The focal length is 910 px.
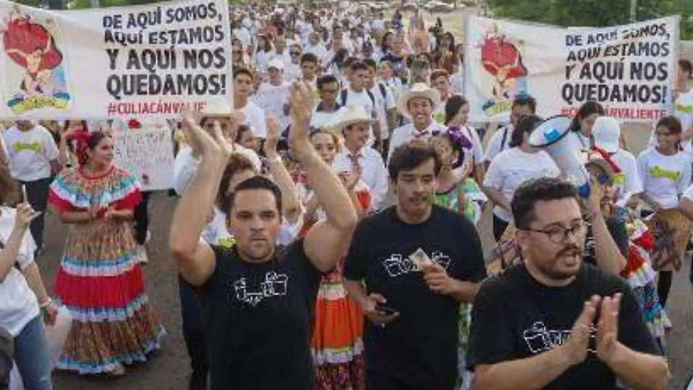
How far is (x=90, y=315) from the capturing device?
19.9 feet

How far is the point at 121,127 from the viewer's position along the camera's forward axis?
354 inches

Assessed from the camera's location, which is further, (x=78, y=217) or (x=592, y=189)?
(x=78, y=217)

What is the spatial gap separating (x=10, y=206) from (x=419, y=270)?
228 cm

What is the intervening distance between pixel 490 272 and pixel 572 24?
3033 centimetres

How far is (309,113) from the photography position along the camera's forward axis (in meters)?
3.51

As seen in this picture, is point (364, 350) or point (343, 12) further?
point (343, 12)

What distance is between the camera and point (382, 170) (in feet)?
22.0

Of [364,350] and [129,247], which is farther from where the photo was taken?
[129,247]

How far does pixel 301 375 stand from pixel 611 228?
189 centimetres

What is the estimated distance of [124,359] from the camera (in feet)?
20.8

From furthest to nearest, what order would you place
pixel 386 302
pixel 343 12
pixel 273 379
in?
pixel 343 12 → pixel 386 302 → pixel 273 379

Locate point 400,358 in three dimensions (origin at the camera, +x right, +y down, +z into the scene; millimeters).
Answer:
(240, 727, 4026)

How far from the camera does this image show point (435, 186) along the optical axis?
4135 mm

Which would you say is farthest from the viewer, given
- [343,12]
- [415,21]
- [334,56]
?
[343,12]

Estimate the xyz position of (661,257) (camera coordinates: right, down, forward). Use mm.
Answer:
(2286, 457, 6627)

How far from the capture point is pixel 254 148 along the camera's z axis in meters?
8.06

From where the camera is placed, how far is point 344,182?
5.98 m

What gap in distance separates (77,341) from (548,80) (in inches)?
195

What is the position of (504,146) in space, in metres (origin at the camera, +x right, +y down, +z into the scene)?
(1.33, -0.41, 7.70)

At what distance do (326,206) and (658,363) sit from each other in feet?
4.39

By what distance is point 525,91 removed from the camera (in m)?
8.60

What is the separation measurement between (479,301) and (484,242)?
6.72 meters
